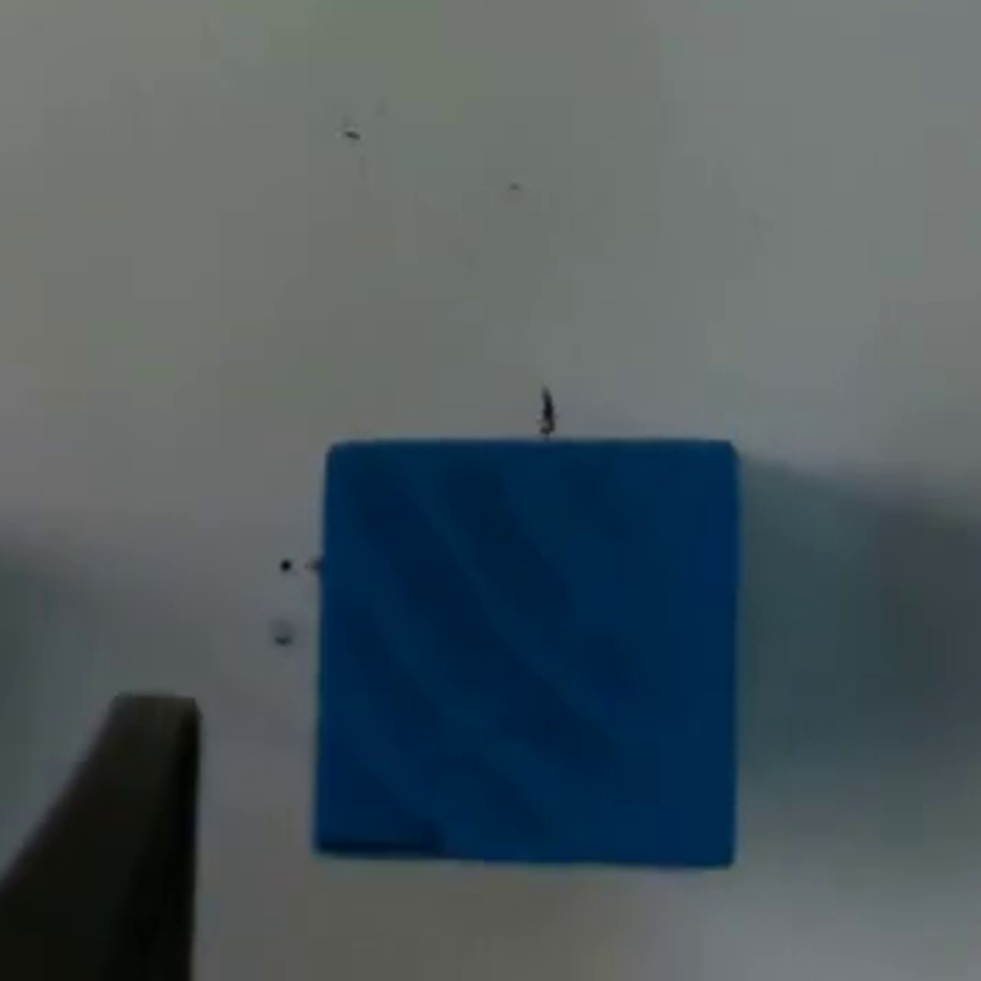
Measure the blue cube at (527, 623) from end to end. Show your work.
Actual size ≈ 5.0 cm
Endpoints: (525, 860), (530, 439)
Apparent size = sqrt((530 - 525)^2 + (860 - 439)^2) = 421 px
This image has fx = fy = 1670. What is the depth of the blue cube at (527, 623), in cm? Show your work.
Depth = focal length * actual size / apparent size = 1670 * 5.0 / 421 = 19.8 cm
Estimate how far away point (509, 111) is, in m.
0.266
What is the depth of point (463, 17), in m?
0.269
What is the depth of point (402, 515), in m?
0.207
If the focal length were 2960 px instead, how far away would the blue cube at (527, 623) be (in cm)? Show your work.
Depth = focal length * actual size / apparent size = 2960 * 5.0 / 421 = 35.2 cm
